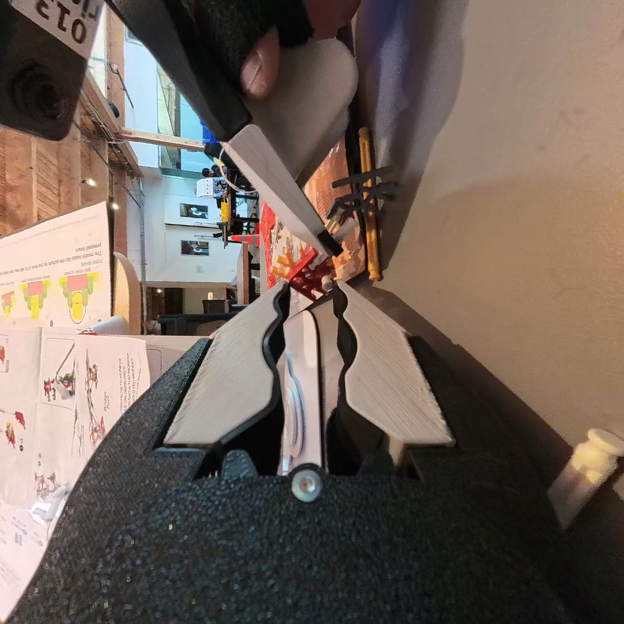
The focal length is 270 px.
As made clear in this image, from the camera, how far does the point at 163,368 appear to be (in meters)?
0.183

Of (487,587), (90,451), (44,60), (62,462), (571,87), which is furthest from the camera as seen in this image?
(62,462)

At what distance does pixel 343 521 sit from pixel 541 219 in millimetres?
86

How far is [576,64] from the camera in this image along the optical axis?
6.4 centimetres

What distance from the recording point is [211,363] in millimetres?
84

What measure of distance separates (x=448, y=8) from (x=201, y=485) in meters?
0.170

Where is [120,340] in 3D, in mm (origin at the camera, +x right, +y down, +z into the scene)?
(-84, 13, 119)

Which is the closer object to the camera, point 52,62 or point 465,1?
point 465,1

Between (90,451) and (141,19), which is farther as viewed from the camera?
(90,451)

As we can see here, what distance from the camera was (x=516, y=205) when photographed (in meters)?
0.078

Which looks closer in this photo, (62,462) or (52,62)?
(52,62)

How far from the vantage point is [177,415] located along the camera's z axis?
68mm

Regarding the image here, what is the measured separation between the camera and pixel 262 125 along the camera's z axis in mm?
106

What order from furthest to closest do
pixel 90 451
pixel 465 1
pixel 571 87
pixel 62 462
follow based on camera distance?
pixel 62 462 > pixel 90 451 > pixel 465 1 > pixel 571 87

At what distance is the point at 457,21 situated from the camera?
0.097 meters

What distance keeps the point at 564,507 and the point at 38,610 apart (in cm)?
10.4

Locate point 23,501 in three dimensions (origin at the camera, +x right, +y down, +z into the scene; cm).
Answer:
(-29.5, 19.4, 27.7)

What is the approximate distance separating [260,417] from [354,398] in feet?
0.082

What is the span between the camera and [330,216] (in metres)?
0.137

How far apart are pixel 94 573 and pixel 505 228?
11.9cm

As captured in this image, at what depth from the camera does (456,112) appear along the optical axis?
9.8 centimetres

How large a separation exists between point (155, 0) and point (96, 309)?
230 millimetres

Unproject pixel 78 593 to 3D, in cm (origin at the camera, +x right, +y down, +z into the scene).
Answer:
(-3.4, 4.1, 3.9)
